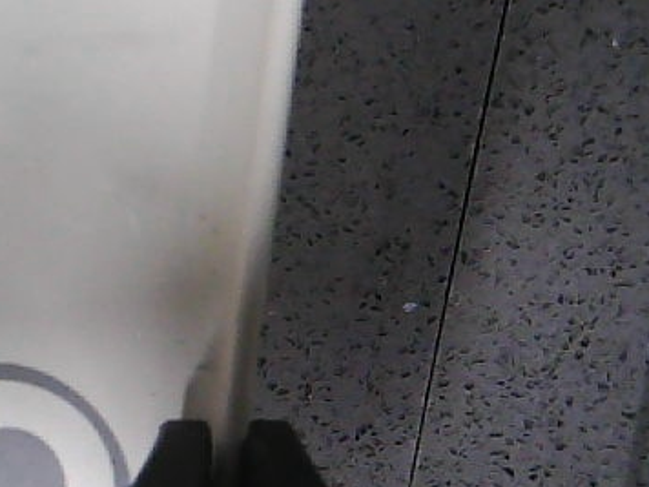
Input: what is distance of point 228,312 to the camera
Tell me briefly.
Output: Maybe 12.8 cm.
Input: Next: point 640,422 or point 179,438, which is closer to the camera? Answer in a sentence.
Output: It's point 179,438.
Input: Can you measure point 261,484 to point 179,438? Tell me briefly.
Output: Around 1.5 cm.
Input: Can you tell how far point 575,272 is from the camera? Tell me briefly.
Output: Looks like 26.1 cm.
